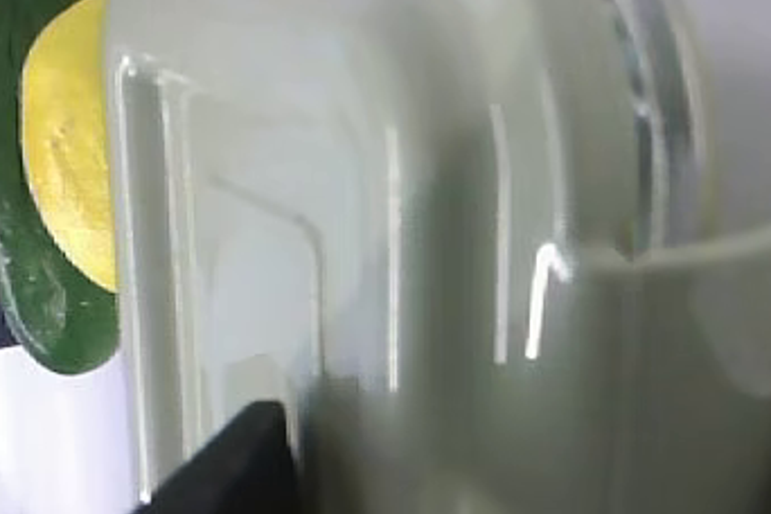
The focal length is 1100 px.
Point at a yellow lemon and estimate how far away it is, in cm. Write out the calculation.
Pixel: (64, 125)
Endpoints: (60, 14), (70, 259)
Size in pixels = sqrt((70 - 60)^2 + (259 - 14)^2) = 245 px
Actual size ≈ 5.2 cm
Distance = focal length * actual size / size in pixels = 1100 * 5.2 / 245 = 23.3 cm
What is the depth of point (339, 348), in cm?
10.8
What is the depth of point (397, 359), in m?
0.098
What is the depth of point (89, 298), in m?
0.307
